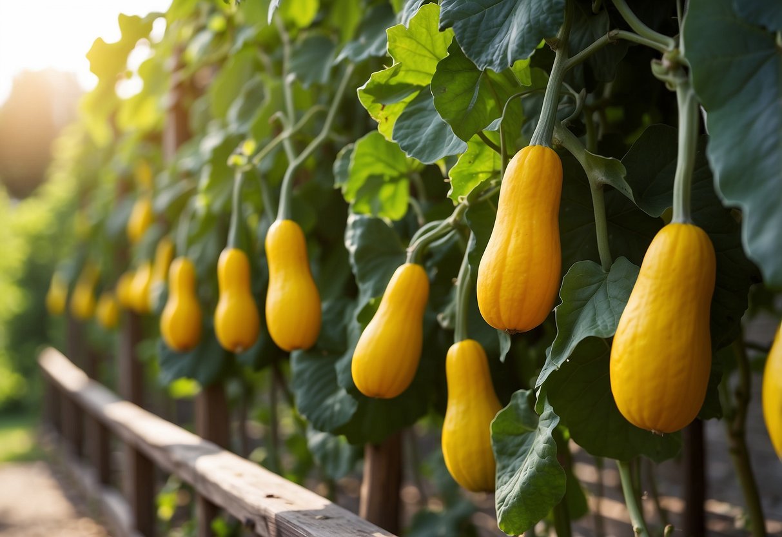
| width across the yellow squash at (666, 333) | 0.08m |
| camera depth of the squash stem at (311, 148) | 1.72m |
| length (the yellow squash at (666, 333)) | 0.18m |
